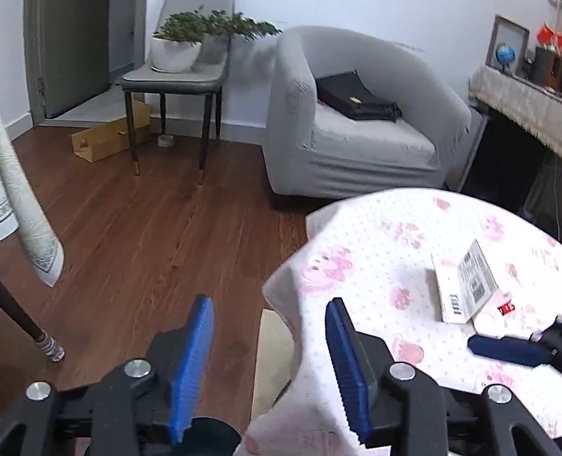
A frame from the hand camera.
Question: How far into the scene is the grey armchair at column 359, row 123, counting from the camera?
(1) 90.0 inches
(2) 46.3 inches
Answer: (2)

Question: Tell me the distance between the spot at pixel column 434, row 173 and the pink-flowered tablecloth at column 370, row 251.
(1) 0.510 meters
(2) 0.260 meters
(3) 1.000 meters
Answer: (3)

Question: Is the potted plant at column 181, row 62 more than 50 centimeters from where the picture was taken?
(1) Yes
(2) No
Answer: (1)

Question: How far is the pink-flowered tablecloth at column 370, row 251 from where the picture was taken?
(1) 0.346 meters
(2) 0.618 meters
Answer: (1)

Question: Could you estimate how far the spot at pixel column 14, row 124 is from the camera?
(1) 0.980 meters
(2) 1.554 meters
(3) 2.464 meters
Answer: (2)

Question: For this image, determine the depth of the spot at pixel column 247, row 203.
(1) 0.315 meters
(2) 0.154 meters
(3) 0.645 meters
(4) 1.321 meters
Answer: (4)

